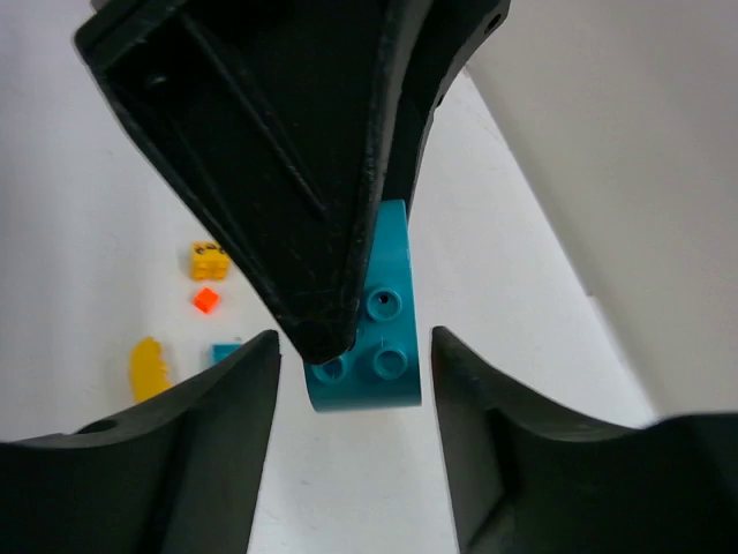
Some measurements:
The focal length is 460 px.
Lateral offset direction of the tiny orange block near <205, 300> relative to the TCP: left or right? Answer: left
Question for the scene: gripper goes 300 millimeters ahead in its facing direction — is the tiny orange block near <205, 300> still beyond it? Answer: no
